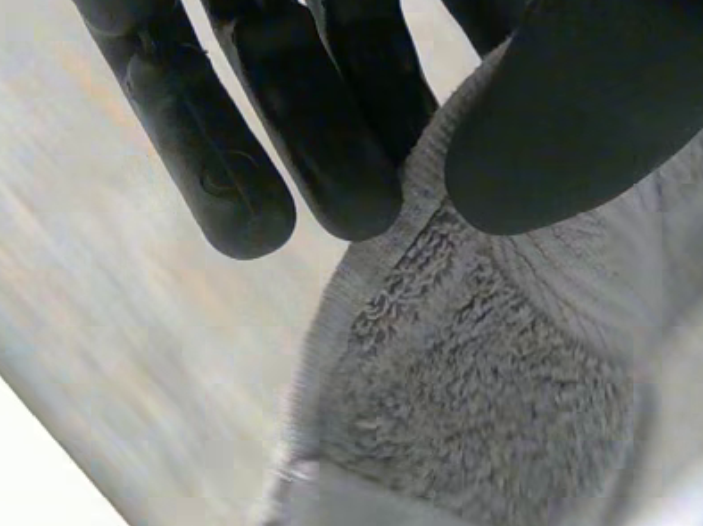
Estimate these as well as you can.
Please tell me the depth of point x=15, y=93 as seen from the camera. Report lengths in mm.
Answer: 617 millimetres
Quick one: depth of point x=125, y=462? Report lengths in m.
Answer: 0.620 metres
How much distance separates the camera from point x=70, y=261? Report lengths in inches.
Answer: 24.4 inches
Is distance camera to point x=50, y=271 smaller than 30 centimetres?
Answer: no
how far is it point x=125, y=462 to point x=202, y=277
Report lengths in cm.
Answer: 17.0 centimetres
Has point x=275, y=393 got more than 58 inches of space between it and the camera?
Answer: no
